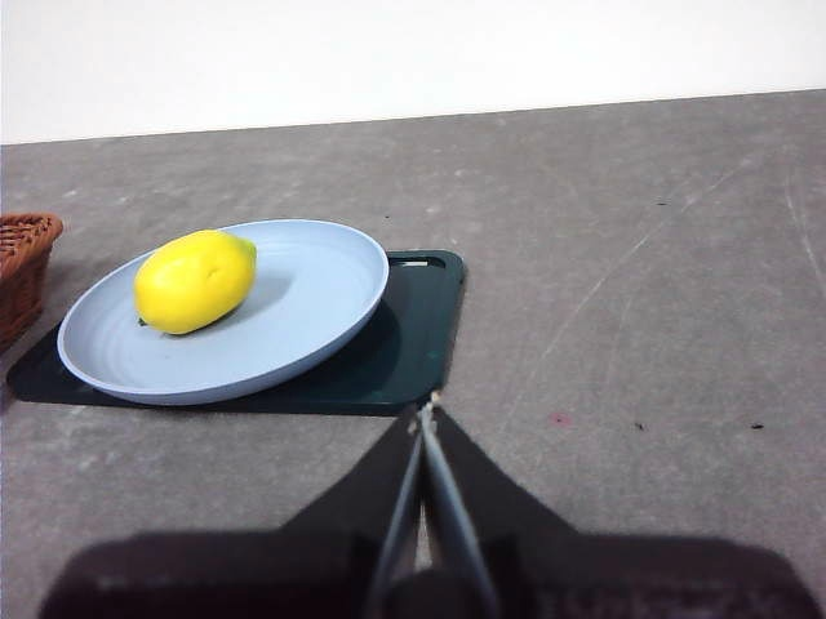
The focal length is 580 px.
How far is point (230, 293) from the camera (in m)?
0.356
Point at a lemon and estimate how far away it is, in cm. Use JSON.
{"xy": [199, 276], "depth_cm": 34.2}
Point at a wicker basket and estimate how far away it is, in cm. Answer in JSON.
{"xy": [27, 232], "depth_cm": 40.9}
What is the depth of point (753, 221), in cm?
42.6
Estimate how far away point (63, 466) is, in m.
0.300
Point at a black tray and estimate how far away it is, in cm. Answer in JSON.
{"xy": [391, 366], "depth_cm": 32.8}
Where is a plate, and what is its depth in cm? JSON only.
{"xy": [323, 271], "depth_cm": 41.2}
